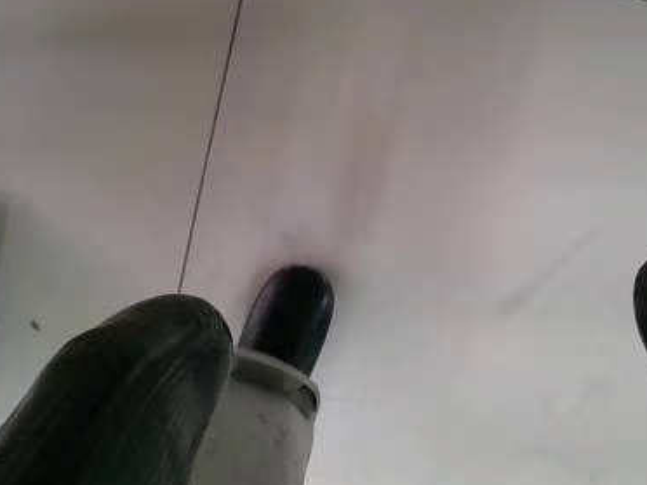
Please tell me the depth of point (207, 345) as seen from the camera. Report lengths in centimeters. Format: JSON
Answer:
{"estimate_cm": 9.3}
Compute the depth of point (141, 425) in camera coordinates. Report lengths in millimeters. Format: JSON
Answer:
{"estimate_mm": 72}
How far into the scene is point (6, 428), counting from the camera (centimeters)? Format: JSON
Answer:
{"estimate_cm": 6.6}
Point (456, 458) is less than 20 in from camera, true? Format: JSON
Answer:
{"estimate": false}
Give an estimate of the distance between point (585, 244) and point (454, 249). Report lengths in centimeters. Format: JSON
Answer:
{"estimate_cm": 12.0}
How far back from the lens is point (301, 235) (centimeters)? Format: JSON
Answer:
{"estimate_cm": 62.6}
